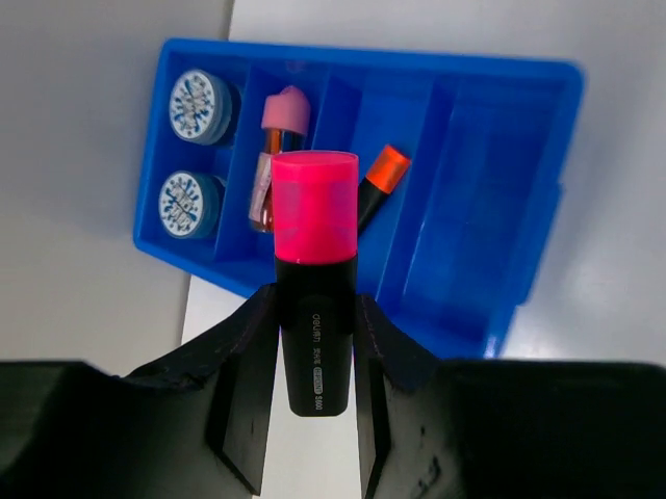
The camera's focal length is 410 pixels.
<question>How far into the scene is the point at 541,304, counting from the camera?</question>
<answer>around 30.1 centimeters</answer>
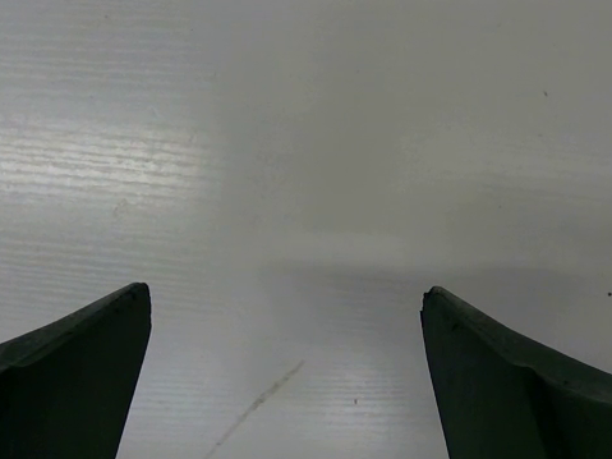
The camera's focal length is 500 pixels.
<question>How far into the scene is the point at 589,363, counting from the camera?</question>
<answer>around 25.8 centimeters</answer>
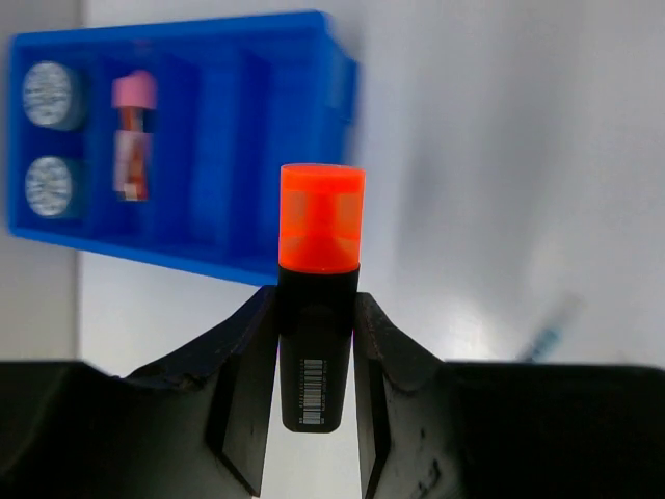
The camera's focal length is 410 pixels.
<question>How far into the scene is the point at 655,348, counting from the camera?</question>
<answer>around 28.9 centimeters</answer>
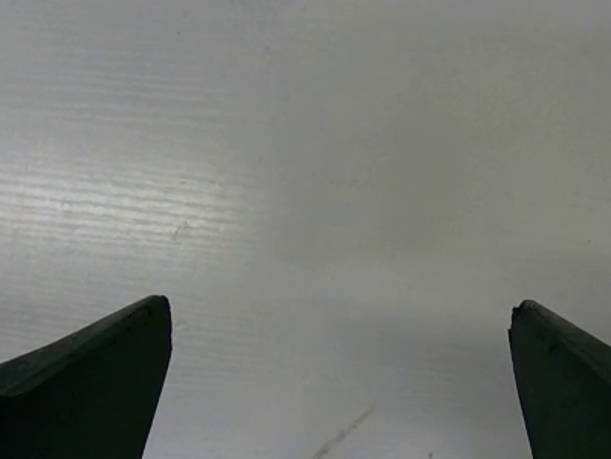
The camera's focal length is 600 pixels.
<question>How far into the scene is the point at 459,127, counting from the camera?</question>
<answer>around 27.4 centimeters</answer>
